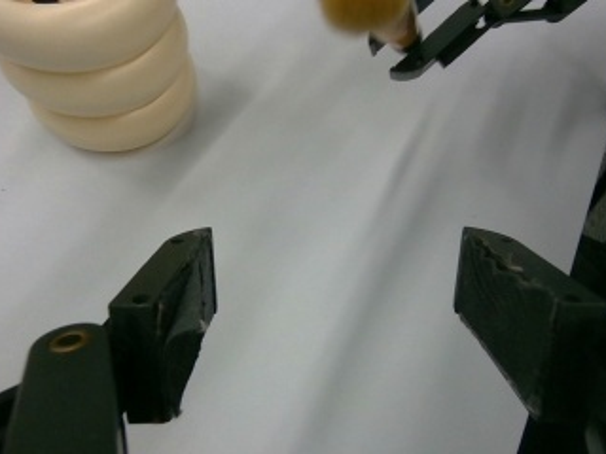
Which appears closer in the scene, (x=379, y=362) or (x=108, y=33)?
(x=108, y=33)

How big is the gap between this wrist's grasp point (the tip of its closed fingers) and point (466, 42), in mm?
114

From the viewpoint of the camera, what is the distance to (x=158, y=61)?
220 millimetres

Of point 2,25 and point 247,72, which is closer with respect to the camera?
point 2,25

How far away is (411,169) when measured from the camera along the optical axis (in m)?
0.28

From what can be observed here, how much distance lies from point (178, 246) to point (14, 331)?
17.9 cm

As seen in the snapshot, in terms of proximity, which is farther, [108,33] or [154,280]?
[108,33]

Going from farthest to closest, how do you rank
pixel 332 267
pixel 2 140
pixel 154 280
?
1. pixel 2 140
2. pixel 332 267
3. pixel 154 280

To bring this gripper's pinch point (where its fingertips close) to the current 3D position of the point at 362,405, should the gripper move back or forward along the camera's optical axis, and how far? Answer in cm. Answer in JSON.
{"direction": "forward", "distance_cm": 9.5}

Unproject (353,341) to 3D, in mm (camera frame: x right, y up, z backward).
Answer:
(27, -62, -222)

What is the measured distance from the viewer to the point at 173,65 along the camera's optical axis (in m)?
0.23

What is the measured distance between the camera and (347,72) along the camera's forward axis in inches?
12.23

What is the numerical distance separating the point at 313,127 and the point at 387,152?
5.4 centimetres

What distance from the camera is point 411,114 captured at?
0.30 metres

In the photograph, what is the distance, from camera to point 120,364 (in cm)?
7.0

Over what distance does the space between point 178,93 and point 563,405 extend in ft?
0.81

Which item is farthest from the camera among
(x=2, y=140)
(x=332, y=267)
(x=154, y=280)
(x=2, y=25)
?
(x=2, y=140)

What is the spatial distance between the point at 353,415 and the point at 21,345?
173 millimetres

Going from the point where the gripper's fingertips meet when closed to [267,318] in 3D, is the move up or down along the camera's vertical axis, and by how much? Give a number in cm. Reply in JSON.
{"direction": "down", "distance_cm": 4.3}

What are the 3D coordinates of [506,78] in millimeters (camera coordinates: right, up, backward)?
(160, 117, -320)

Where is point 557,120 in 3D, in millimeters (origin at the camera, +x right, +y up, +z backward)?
(191, 80, -305)

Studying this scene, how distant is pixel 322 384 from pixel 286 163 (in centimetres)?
13.8

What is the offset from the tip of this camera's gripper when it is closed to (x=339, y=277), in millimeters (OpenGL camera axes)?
(11, -21, -125)

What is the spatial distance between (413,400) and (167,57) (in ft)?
0.74

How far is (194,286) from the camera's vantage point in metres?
0.09

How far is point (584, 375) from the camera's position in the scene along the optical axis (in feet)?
0.23

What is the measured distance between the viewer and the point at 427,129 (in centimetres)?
29.2
